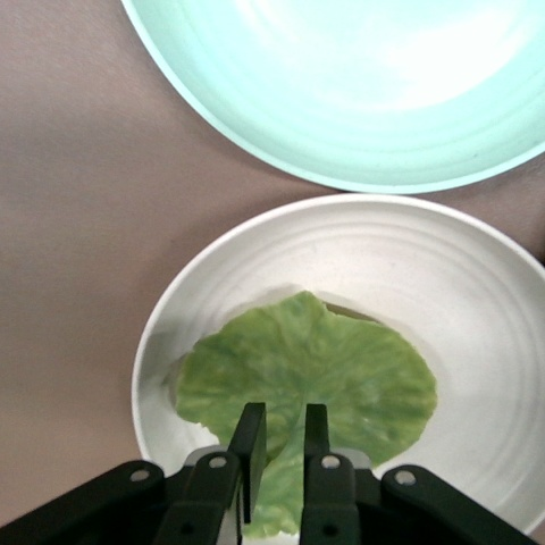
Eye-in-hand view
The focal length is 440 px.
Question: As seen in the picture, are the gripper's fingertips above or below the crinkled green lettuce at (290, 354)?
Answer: below

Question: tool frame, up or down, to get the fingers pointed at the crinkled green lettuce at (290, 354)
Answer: up

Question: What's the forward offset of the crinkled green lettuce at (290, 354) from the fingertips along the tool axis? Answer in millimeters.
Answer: 30

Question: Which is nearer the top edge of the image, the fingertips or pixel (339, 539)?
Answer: the fingertips

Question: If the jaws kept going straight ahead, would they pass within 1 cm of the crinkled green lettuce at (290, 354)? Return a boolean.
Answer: false

